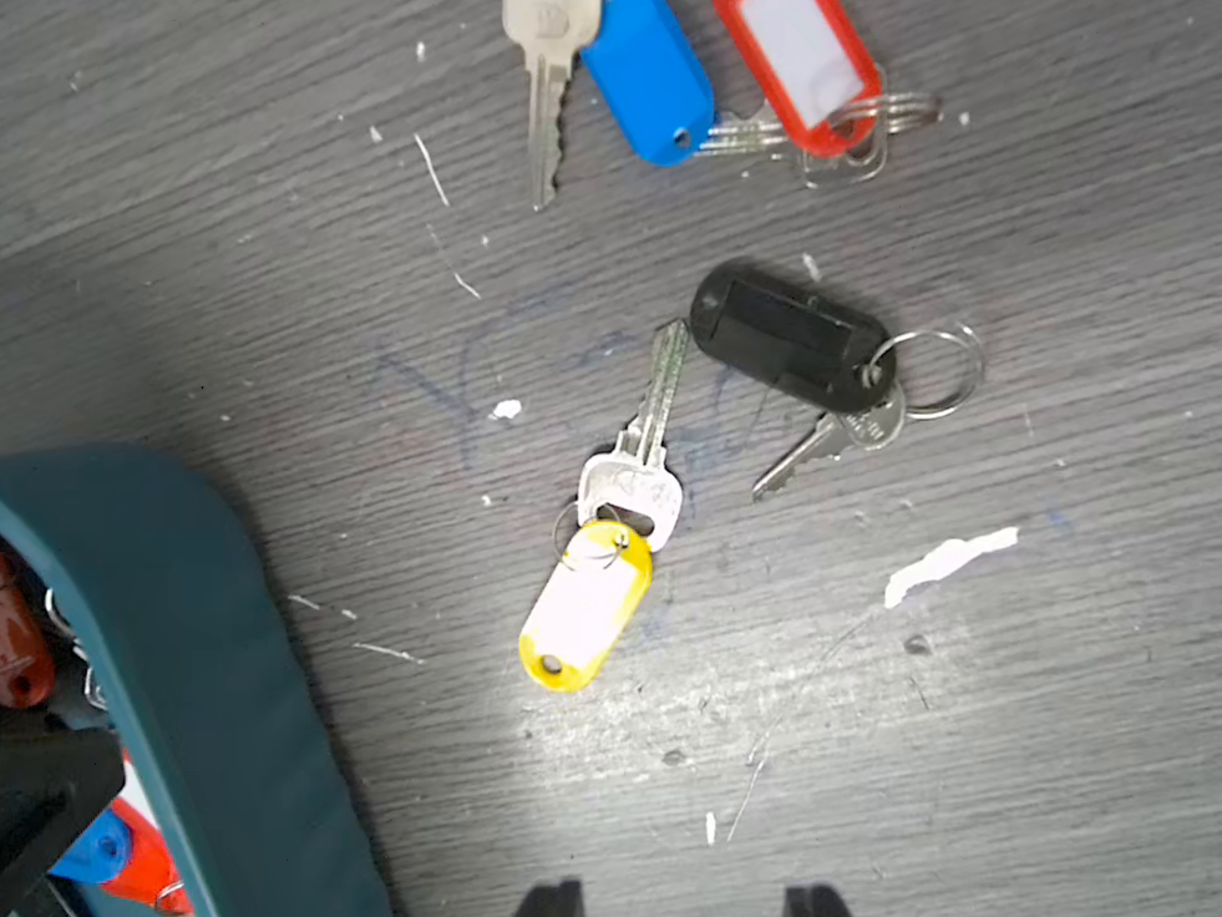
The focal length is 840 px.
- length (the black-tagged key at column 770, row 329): 48 millimeters
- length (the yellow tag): 48 millimeters
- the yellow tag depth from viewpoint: 212 millimeters
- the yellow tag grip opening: 23 millimeters
